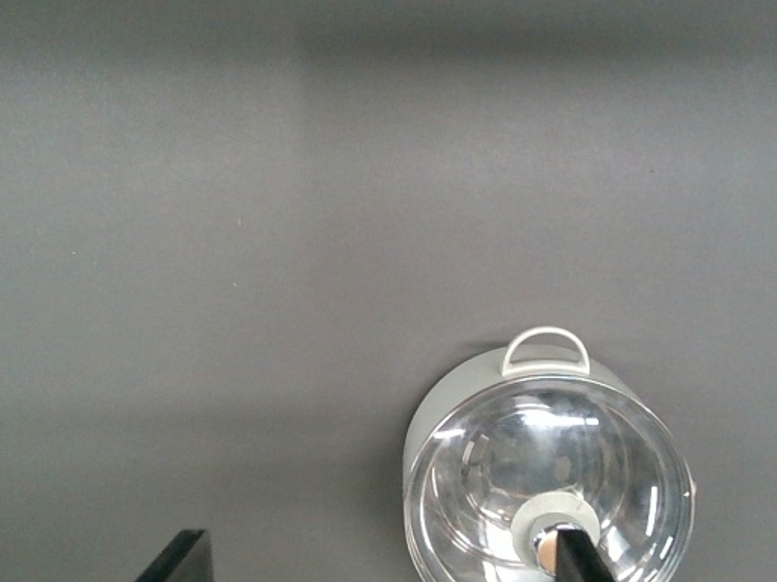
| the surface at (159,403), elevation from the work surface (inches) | 0.0 |
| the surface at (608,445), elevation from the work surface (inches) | 2.4 |
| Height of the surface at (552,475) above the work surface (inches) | 1.5 |
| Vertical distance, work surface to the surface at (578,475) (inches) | 1.7 |
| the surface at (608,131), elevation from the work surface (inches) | 0.0 |
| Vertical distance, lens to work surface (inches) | 22.9 |
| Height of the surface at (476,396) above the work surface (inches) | 4.8 |
